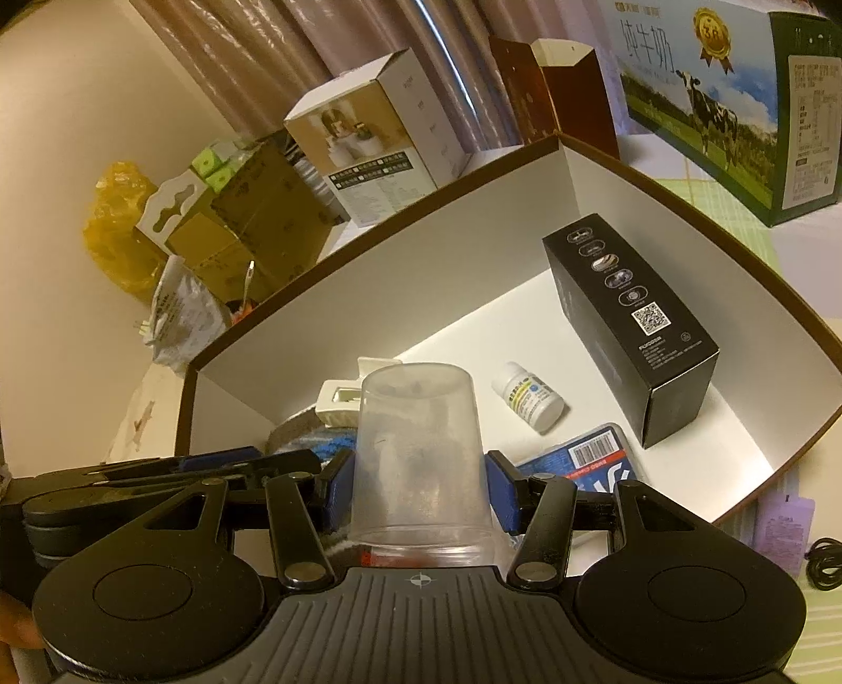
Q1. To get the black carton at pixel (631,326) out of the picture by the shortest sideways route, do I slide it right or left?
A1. Right.

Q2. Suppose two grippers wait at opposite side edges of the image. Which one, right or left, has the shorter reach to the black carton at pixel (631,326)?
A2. Right.

